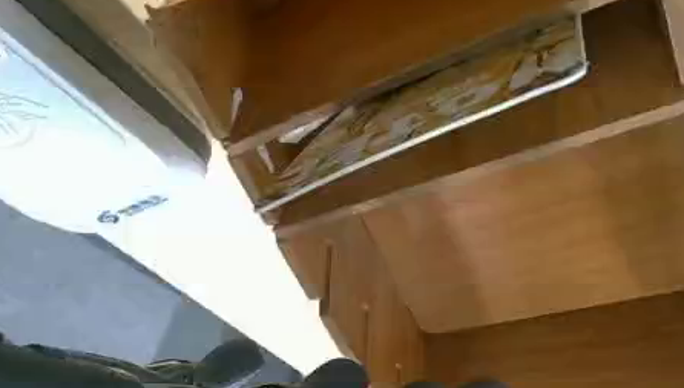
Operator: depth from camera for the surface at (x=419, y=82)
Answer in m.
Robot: Approximately 0.143 m
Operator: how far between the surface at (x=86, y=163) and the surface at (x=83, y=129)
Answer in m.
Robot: Approximately 0.020 m
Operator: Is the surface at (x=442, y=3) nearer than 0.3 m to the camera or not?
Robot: Yes
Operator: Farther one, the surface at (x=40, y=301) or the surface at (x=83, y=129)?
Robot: The surface at (x=40, y=301)
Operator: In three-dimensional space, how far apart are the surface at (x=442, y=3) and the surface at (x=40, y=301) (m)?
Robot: Approximately 2.298 m
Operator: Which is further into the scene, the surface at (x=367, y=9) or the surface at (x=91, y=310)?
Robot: The surface at (x=91, y=310)
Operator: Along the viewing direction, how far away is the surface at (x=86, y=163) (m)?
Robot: Approximately 0.251 m
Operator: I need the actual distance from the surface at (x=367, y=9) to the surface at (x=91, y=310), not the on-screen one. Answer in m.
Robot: Approximately 2.268 m
